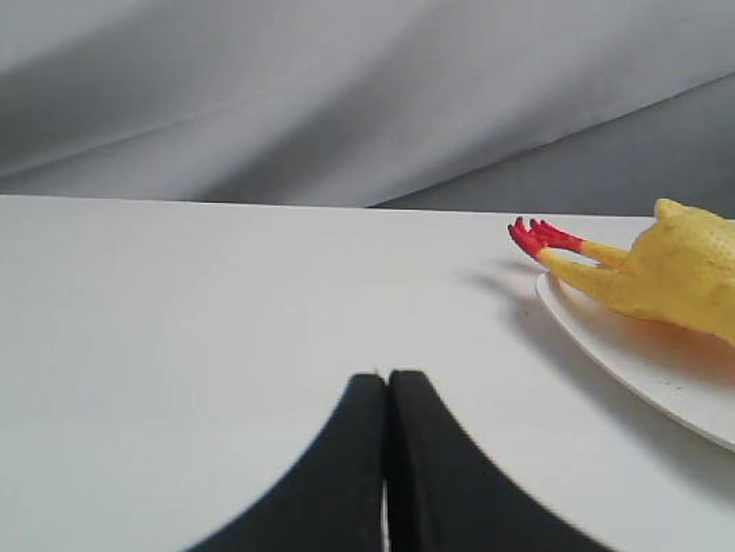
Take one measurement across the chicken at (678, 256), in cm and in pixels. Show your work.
Real span ~ 8.0 cm
Edges: (658, 321), (694, 208)
Span in pixels = sqrt((694 - 658)**2 + (321 - 208)**2) = 119 px
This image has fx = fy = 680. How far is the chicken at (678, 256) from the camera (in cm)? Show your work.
Depth = focal length * real span / span in pixels = 680 * 8.0 / 119 = 45.7 cm
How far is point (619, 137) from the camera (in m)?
0.86
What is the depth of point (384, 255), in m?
0.59
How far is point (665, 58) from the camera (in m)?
0.80
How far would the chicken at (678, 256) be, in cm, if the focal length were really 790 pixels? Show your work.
Depth = focal length * real span / span in pixels = 790 * 8.0 / 119 = 53.1 cm
